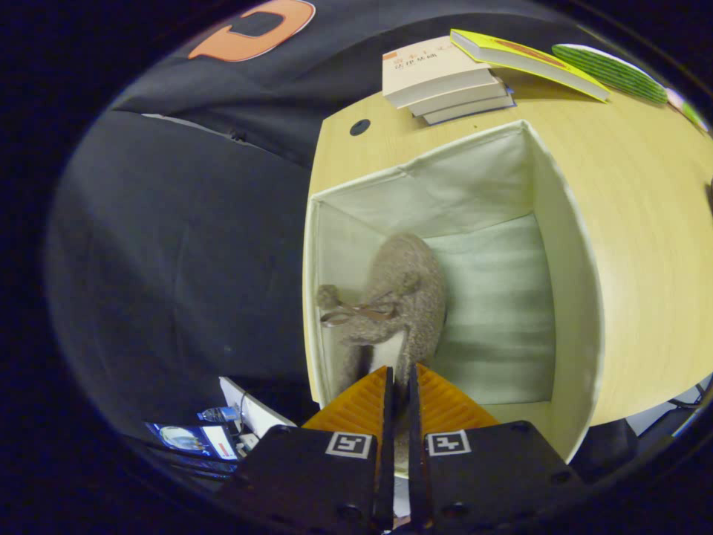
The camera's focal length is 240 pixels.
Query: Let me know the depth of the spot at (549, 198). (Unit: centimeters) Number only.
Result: 13.1
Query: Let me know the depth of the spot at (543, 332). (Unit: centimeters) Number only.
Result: 19.2
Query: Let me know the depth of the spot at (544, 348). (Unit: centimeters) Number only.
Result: 18.6
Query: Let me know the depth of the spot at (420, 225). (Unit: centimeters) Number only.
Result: 26.1
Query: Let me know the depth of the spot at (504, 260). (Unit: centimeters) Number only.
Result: 23.8
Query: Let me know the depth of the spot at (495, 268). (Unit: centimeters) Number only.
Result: 24.4
